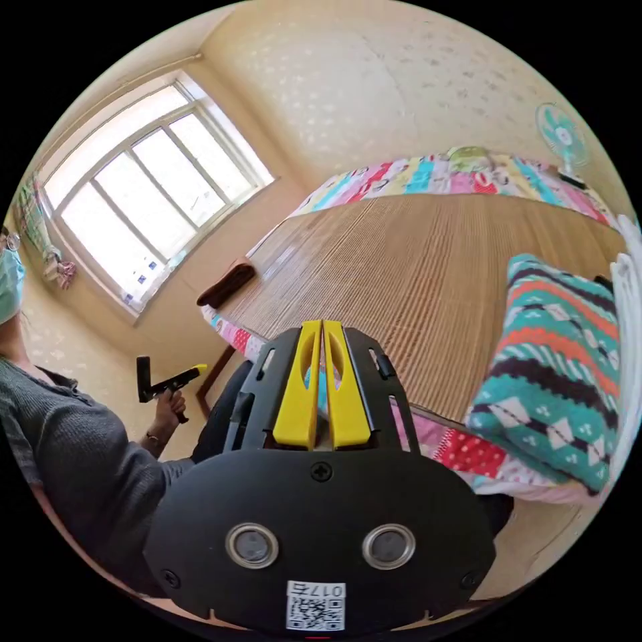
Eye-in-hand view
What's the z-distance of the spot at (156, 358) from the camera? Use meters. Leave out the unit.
1.28
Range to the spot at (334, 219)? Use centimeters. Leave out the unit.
84
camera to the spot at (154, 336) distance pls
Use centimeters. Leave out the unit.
124
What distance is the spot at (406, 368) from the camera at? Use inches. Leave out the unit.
12
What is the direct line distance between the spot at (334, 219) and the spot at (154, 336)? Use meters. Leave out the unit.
1.67
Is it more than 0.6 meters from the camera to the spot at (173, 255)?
yes
